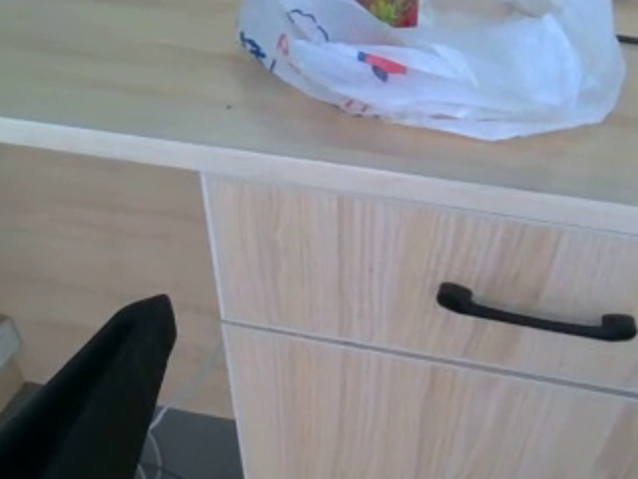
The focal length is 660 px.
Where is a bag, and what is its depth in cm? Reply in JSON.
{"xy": [505, 70], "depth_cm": 34.4}
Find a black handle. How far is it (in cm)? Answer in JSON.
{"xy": [615, 330], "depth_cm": 41.8}
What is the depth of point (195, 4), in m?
0.57
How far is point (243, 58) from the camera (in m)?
0.49
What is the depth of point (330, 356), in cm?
50.3
